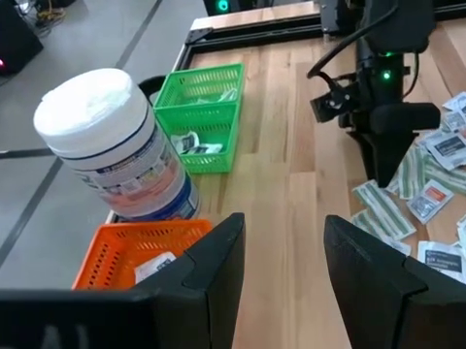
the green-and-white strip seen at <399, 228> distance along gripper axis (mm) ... 254
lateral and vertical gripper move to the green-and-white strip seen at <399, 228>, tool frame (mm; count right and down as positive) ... +162, +140
